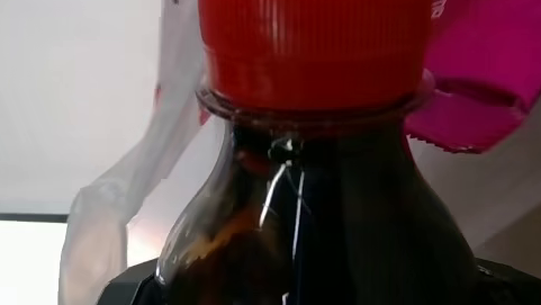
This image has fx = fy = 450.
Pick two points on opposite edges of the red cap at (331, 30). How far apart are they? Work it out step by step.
Actual span ≈ 3.1 cm
Edge pixels: (200, 30), (427, 30)
Apparent span = 427 − 200 = 227 px
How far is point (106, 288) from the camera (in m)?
0.077
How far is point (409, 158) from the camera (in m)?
0.070
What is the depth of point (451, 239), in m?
0.071
